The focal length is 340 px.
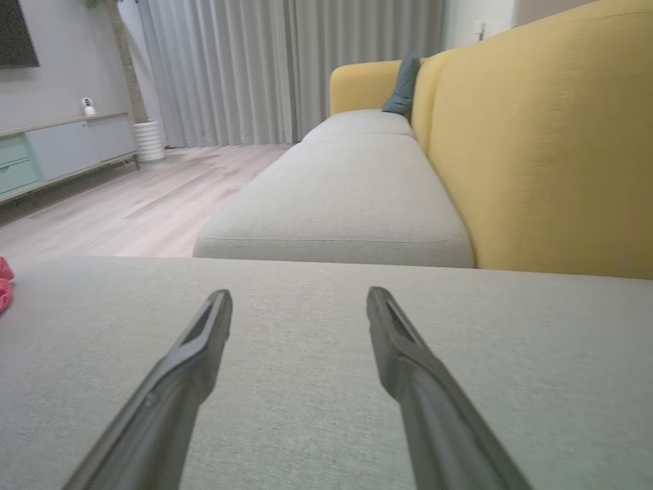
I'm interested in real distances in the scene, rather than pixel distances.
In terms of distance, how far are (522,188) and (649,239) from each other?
179mm

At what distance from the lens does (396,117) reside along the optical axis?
2138 millimetres

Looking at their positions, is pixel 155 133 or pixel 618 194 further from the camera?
pixel 155 133

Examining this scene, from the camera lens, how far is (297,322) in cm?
33.2

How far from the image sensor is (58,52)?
2514mm

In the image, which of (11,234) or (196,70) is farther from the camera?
(196,70)

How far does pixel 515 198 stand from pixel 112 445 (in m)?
0.590

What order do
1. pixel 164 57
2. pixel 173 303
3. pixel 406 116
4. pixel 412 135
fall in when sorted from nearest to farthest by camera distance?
pixel 173 303, pixel 412 135, pixel 406 116, pixel 164 57

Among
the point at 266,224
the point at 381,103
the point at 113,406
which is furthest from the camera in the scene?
the point at 381,103

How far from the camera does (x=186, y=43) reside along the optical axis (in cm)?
355.3

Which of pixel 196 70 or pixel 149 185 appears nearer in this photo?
pixel 149 185

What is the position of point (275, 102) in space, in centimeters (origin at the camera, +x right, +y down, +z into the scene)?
(-55.3, -153.1, 368.7)

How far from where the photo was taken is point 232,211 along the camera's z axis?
730 millimetres

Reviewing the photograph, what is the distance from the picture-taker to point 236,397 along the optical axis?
25.0 cm

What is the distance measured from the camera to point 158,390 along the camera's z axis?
66 millimetres

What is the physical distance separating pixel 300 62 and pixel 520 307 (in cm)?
372.0

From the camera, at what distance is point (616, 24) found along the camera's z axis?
0.425m

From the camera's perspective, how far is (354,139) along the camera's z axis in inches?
55.70

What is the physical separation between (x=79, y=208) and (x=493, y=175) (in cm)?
234.3

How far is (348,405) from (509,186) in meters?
0.453

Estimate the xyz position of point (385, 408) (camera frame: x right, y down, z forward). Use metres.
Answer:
(0.043, 0.120, 0.240)

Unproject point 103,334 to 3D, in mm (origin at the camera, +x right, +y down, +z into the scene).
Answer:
(-235, 94, 325)

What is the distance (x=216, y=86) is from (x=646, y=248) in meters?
3.996
